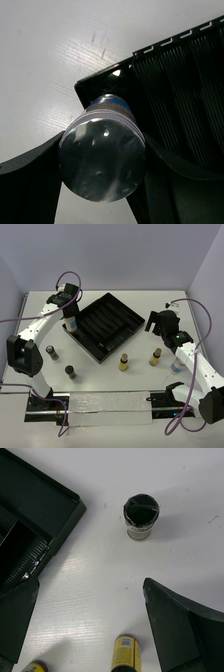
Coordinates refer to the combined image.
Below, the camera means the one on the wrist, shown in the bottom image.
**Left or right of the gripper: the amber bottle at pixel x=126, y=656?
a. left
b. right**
b.

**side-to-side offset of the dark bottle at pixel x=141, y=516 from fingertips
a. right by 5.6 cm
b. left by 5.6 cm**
a.

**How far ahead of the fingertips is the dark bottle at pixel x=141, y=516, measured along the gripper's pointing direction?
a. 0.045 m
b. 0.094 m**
b.

